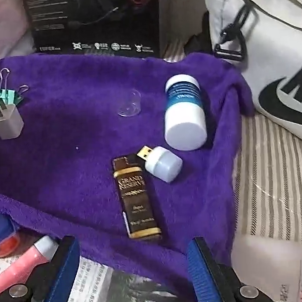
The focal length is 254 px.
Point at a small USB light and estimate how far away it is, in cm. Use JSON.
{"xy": [163, 163], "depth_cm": 19.3}
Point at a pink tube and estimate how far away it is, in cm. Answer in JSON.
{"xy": [21, 266], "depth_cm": 16.0}
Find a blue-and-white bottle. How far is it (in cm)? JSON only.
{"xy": [184, 114], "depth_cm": 20.3}
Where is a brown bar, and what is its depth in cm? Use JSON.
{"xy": [137, 198], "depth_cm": 18.9}
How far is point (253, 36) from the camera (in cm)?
18.9
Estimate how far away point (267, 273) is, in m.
0.154
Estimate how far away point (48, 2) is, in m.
0.290
